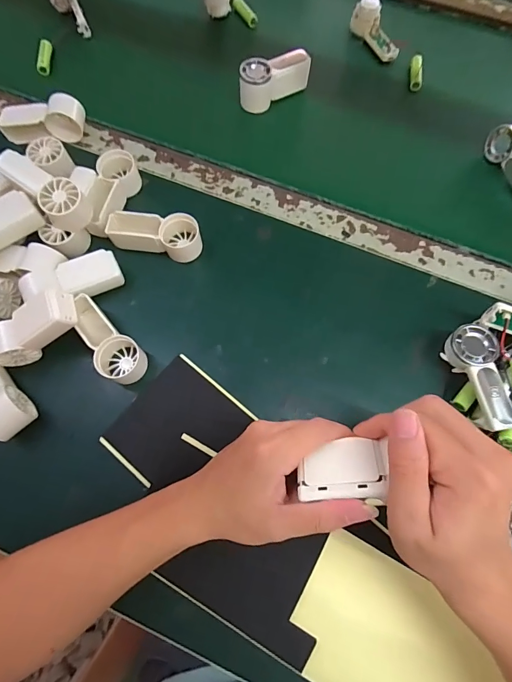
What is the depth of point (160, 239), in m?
0.365
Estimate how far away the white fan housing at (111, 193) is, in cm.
40.3
